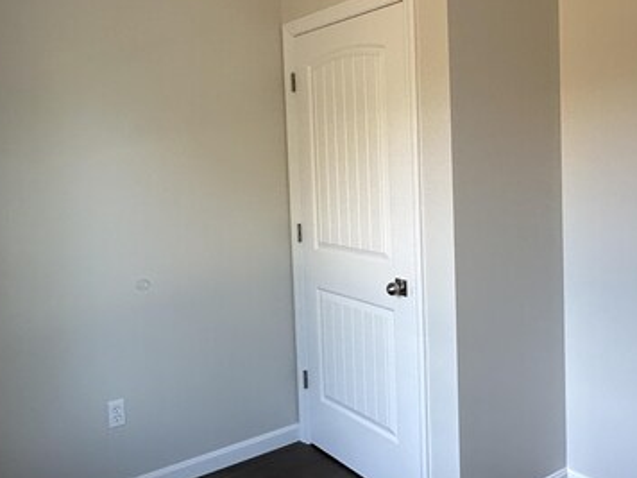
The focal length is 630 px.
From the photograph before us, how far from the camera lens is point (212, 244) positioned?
2.84 meters

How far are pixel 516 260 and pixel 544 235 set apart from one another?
19 cm

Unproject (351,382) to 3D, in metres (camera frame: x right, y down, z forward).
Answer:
(0.15, 0.62, 2.82)

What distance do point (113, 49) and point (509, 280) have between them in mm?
1791

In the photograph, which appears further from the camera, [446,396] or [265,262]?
[265,262]

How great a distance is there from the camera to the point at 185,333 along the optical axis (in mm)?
2818

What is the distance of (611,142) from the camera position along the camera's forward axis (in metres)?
2.28

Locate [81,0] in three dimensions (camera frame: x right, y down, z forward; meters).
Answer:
(-0.93, -0.93, 2.43)

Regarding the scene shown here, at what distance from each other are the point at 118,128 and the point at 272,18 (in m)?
0.90

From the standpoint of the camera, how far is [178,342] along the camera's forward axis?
281 cm

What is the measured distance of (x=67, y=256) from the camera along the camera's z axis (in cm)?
251

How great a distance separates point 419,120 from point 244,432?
1705 millimetres

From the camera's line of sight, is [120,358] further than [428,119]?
Yes

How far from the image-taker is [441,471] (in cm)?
238

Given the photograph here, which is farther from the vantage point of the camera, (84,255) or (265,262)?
(265,262)

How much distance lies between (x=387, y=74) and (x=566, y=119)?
2.41 ft

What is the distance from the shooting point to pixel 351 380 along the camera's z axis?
9.23 feet

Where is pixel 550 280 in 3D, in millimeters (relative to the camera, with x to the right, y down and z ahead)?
(919, 159, 2484)

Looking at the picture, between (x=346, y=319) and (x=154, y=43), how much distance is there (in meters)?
1.43

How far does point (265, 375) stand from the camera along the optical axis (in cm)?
308

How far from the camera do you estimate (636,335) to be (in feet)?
7.58
